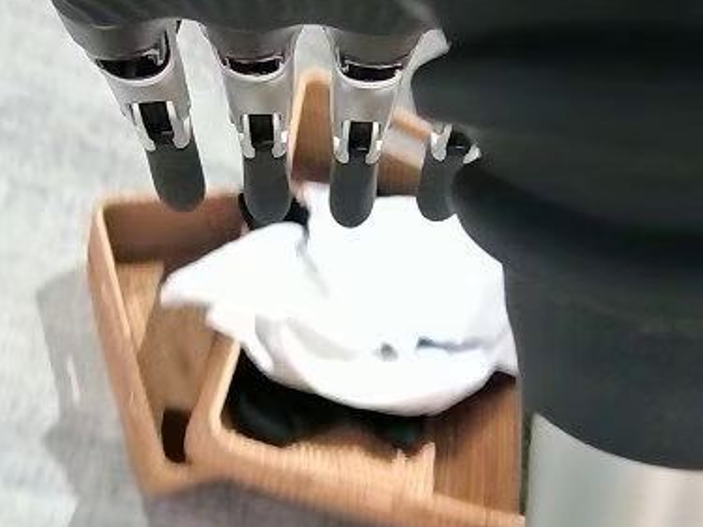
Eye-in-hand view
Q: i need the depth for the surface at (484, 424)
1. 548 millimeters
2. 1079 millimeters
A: 1
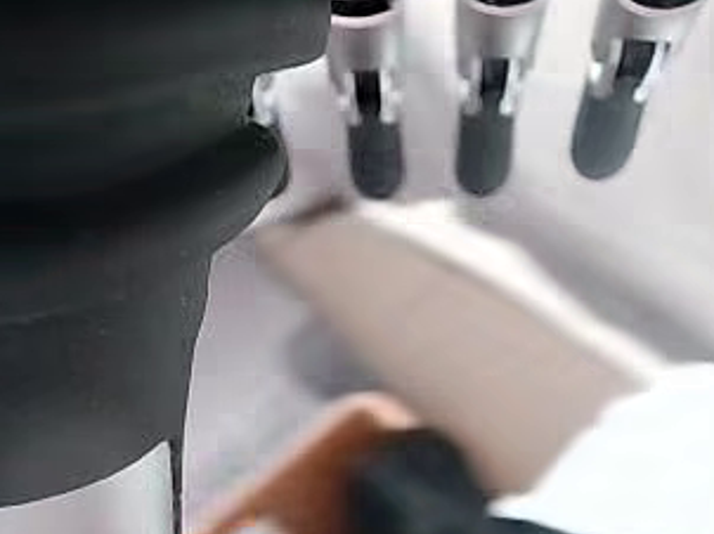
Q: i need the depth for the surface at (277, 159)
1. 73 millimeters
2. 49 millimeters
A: 1
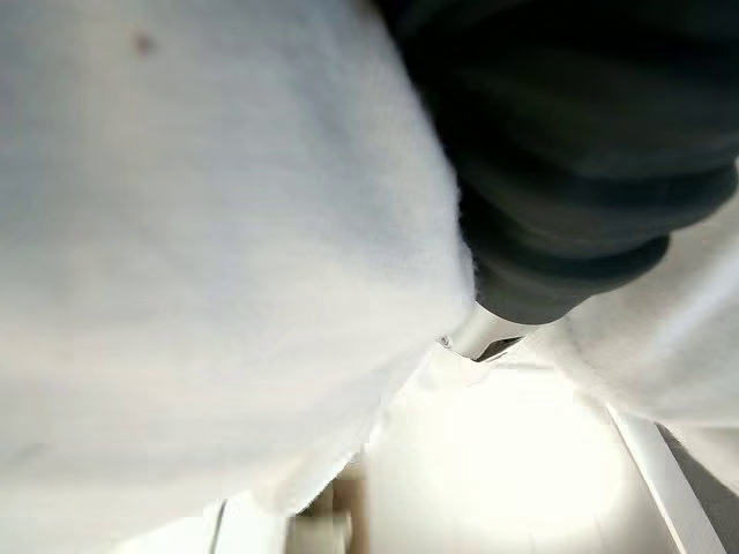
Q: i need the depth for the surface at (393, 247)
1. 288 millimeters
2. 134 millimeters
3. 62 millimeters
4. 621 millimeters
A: 3
